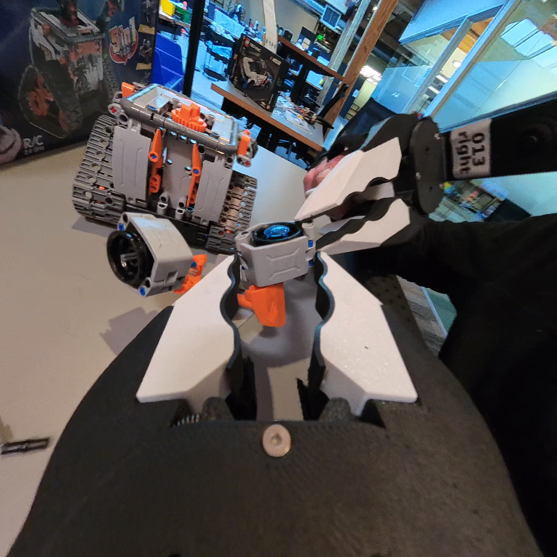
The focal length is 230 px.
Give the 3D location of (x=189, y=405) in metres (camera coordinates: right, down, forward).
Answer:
(-0.024, 0.034, 0.063)

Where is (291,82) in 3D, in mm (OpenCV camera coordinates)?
(153, -2324, 2775)

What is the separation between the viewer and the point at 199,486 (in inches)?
1.69

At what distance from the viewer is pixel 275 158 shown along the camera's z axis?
23.63 inches

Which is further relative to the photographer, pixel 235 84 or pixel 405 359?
pixel 235 84

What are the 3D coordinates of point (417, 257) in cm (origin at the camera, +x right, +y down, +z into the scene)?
(22.4, -3.4, 37.6)

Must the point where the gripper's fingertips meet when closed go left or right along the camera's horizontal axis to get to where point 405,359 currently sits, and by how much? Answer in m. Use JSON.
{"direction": "right", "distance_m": 0.038}

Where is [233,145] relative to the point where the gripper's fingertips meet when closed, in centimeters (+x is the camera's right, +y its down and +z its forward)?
(-3.8, -9.6, 4.4)

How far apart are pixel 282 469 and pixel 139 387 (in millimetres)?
43

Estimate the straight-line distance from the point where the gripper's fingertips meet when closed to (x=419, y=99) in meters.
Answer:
5.510

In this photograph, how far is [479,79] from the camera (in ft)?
10.186

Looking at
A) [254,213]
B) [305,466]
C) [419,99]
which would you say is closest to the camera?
[305,466]

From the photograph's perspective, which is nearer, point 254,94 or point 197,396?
point 197,396

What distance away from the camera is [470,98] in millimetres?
3149

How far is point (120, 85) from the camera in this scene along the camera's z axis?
318mm

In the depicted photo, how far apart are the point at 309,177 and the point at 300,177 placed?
383 millimetres

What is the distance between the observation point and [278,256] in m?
0.132

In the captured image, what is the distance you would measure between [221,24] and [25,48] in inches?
227.36

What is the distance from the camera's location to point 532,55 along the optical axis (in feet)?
9.248

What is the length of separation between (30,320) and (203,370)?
16.6cm

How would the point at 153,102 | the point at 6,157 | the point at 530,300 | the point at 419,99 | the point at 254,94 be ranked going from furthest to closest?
the point at 419,99 → the point at 254,94 → the point at 530,300 → the point at 6,157 → the point at 153,102

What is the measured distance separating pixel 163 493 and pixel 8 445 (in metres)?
0.137

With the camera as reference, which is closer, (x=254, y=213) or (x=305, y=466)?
(x=305, y=466)

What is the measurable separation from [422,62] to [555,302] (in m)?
6.320

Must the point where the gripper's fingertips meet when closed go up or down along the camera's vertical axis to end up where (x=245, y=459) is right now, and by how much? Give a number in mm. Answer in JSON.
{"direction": "down", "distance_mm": 51}

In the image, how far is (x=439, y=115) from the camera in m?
3.379

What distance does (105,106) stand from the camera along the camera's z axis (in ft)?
1.024
